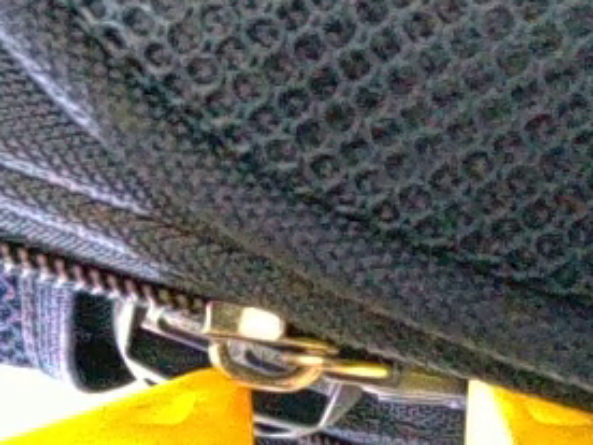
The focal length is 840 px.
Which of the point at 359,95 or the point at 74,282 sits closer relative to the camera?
the point at 359,95

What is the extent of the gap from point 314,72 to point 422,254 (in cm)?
1.8

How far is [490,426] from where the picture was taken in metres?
0.086

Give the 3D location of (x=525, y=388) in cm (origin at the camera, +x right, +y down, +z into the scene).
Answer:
(2.1, 1.5, 7.7)

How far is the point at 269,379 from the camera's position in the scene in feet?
0.292

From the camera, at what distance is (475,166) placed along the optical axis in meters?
0.068

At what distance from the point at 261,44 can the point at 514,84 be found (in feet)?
0.067

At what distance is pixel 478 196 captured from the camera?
69 mm

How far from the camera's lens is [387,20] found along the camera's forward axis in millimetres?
64

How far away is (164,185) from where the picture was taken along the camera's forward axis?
0.074 m

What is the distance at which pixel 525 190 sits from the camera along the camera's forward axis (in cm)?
6.8

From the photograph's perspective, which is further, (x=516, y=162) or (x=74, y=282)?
(x=74, y=282)

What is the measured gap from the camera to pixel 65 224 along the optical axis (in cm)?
8.2

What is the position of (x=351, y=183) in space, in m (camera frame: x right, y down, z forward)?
(0.005, -0.003, 0.071)

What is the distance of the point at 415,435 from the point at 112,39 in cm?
6.4

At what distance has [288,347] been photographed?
0.280 feet

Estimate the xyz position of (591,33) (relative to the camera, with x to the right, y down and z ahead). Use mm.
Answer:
(22, -14, 61)

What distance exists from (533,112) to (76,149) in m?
0.042

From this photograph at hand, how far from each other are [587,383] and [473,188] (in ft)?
0.062
